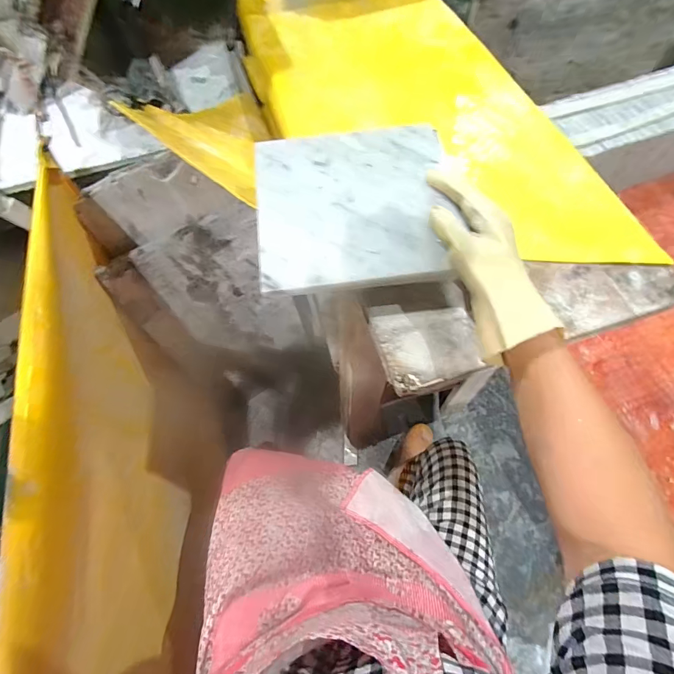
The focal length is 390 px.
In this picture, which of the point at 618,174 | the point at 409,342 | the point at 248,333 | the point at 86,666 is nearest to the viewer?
the point at 409,342

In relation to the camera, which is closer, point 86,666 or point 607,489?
point 607,489

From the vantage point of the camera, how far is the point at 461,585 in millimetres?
475

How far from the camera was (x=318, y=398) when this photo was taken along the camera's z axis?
1.107 m

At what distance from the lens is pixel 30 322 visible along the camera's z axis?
0.446 metres

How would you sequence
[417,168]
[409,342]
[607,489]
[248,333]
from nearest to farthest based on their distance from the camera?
[607,489] < [409,342] < [417,168] < [248,333]

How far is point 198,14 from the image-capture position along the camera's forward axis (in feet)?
2.222

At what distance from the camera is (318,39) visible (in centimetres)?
58.4

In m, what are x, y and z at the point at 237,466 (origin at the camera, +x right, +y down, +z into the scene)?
(-0.167, 0.217, 0.646)

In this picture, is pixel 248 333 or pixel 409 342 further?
pixel 248 333

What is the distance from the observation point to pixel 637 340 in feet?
3.028

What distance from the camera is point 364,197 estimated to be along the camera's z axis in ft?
1.281

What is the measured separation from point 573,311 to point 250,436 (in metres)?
0.946

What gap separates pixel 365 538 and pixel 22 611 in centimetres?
39.0

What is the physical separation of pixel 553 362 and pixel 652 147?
3.771ft

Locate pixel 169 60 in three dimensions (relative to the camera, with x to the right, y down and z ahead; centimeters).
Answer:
(-30.2, -49.9, 69.6)

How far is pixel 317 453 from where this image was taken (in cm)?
109.2

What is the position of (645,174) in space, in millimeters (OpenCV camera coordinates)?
(879, -463, 1099)

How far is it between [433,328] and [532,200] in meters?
0.206

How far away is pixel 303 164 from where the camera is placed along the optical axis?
41.1 centimetres

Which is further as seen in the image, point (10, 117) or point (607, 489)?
point (10, 117)

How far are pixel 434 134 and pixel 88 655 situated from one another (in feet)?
2.450

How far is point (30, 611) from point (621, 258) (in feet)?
2.230
